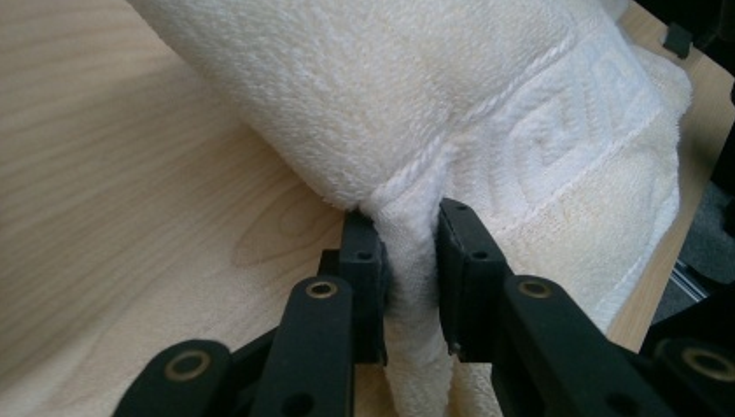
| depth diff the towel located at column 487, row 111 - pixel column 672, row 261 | -64 millimeters |
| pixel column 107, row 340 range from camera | 107 millimeters |
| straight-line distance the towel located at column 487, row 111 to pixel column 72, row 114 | 146 millimeters |
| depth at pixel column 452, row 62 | 106 millimeters |
